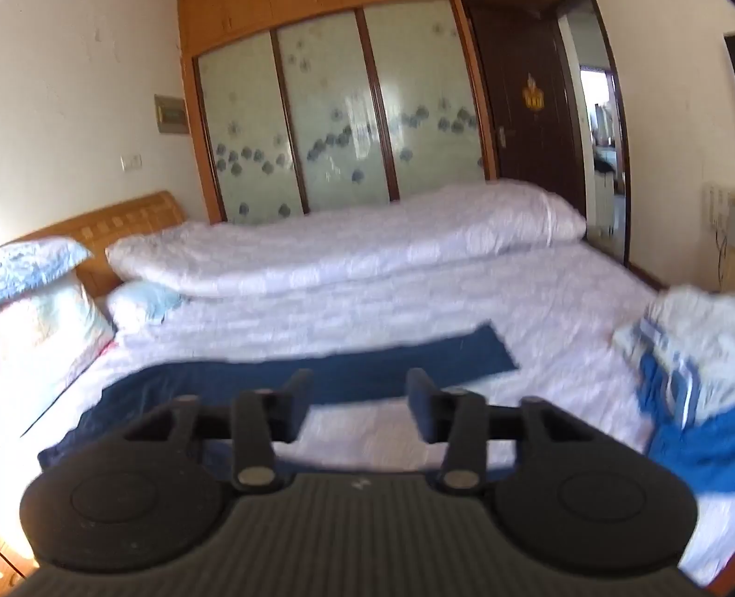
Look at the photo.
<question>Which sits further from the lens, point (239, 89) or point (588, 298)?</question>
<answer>point (239, 89)</answer>
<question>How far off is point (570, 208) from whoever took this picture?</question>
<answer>107 cm</answer>
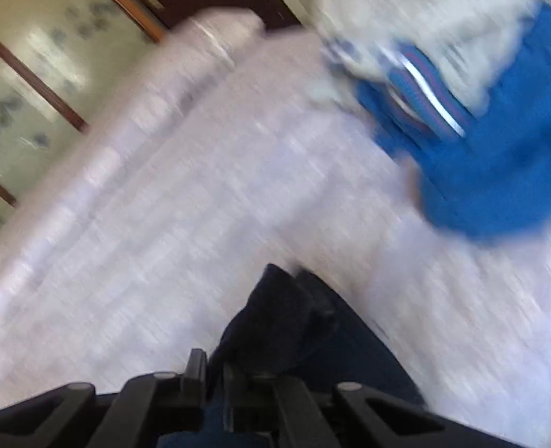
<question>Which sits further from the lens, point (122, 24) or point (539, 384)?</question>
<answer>point (122, 24)</answer>
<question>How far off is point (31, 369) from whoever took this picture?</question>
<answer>57 cm</answer>
